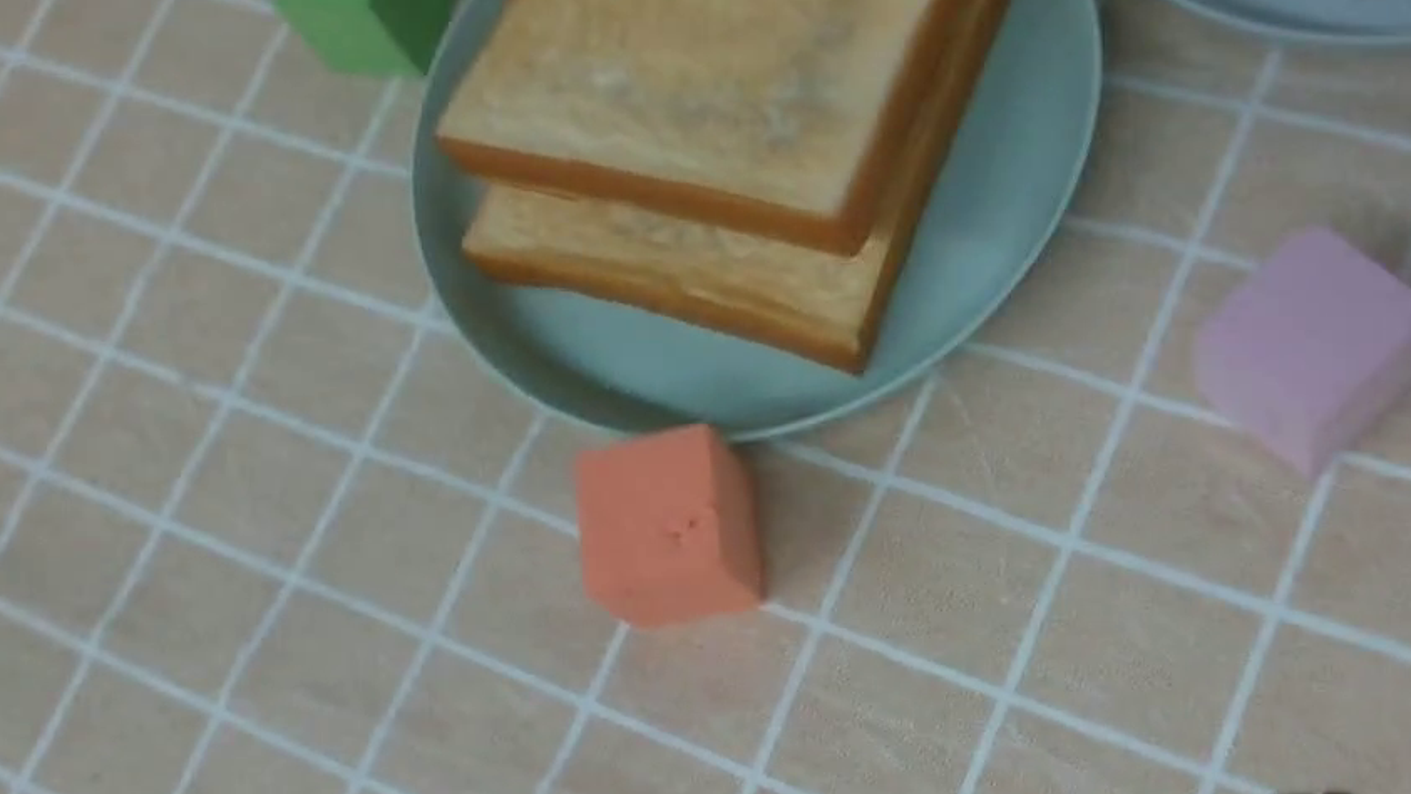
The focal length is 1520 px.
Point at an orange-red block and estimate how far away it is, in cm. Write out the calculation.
Position in the image: (672, 570)
Endpoints: (653, 434), (679, 620)
Span in the image = sqrt((679 - 653)**2 + (620 - 434)**2) = 188 px
Actual span ~ 4.5 cm
Depth = focal length * actual span / span in the image = 1520 * 4.5 / 188 = 36.4 cm
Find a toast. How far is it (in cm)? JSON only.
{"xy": [695, 84], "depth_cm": 36.7}
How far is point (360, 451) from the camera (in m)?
0.42
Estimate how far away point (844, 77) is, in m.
0.35
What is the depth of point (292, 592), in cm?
41.1
